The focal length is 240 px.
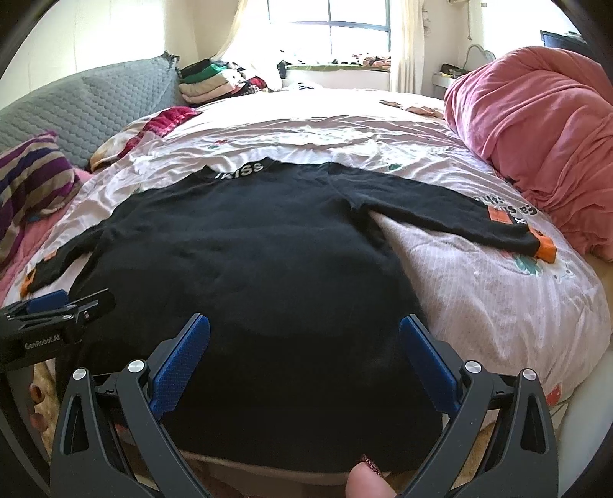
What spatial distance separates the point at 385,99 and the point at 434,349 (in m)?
1.399

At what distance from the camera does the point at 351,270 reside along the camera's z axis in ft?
0.721

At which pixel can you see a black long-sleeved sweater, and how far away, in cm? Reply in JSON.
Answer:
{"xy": [249, 261], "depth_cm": 24.3}

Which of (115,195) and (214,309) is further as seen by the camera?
(115,195)

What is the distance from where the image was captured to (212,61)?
55.42 inches

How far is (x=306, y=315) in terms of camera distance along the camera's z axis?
191 millimetres

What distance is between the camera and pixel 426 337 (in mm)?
85

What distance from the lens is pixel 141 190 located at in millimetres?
437

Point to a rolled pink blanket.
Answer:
(536,126)

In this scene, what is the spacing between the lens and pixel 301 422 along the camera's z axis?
0.137m

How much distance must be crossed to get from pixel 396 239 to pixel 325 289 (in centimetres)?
9.1

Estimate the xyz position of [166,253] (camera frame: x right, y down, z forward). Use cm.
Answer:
(-17.4, 0.3, 25.9)

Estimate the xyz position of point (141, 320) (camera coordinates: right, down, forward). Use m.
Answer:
(-0.164, 0.070, 0.187)

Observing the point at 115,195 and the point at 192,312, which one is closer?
the point at 192,312

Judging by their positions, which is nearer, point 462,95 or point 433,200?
point 433,200

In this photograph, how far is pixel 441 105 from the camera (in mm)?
1064

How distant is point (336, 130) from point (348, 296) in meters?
0.550

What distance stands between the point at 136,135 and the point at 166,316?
104.6 cm

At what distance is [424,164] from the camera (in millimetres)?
407
